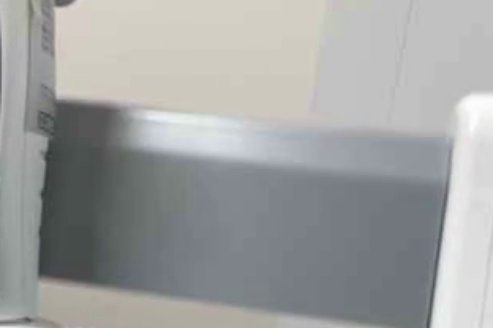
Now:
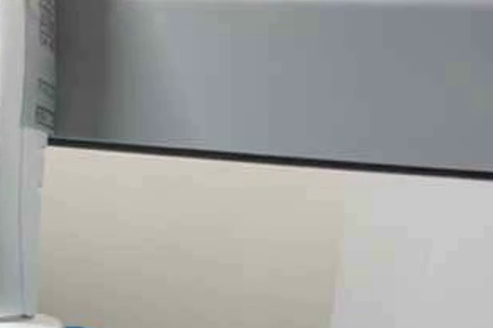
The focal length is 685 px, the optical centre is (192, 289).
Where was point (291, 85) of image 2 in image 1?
[194, 233]
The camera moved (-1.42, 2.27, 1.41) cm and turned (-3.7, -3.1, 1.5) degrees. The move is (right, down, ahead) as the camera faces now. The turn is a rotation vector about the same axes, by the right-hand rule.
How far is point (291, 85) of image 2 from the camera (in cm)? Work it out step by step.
Same point in image 1: (194, 233)
Lens distortion: small
Corrected for the turn = (194, 233) rotated by (3.7, 3.1, -1.5) degrees = (229, 188)
Disparity in y = 188 - 85 = 103 px
Pixels from centre = 188 - 289 = -101 px
Depth = (focal length * move down - pixels from centre * move ahead) / disparity = (685 * 2.27 - (-101) * 1.41) / 103 = (1554.95 - (-142.41)) / 103 = 1697.36 / 103 = 16.5 cm
